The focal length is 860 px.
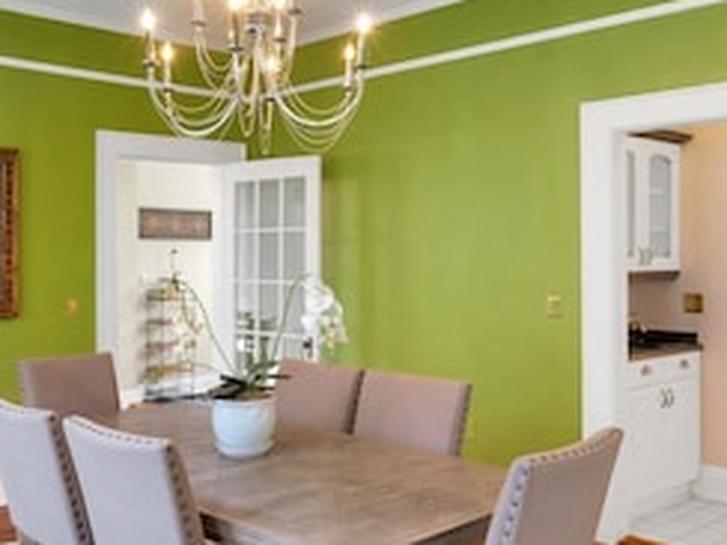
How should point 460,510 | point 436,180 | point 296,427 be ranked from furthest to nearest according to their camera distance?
point 436,180 → point 296,427 → point 460,510

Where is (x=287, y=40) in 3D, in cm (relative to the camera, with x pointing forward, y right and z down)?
(281, -26, -76)

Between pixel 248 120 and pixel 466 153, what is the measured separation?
1581mm

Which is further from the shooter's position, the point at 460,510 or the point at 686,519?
the point at 686,519

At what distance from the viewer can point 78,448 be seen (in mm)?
2163

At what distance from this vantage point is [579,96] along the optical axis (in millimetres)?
4188

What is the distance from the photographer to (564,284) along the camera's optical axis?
4247 mm

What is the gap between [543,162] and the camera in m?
4.32

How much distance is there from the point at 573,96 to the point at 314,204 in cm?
159

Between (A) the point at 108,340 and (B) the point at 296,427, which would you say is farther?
(A) the point at 108,340

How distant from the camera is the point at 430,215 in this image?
4.77 metres

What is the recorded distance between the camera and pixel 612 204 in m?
4.13

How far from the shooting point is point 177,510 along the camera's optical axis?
6.64 feet

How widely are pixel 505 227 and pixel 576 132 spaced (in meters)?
0.58

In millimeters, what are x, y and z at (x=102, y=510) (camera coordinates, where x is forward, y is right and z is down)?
(2190, -685, 619)

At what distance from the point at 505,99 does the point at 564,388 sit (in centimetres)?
146

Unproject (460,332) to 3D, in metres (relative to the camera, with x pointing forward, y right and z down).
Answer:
(4.65, 0.48, 0.31)

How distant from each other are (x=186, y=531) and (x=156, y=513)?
0.08 m

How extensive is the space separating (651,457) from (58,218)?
3395 millimetres

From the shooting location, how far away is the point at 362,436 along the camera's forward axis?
3.26 m

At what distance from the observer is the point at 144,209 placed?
762 cm

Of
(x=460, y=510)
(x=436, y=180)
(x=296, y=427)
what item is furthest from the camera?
(x=436, y=180)

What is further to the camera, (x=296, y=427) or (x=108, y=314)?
(x=108, y=314)
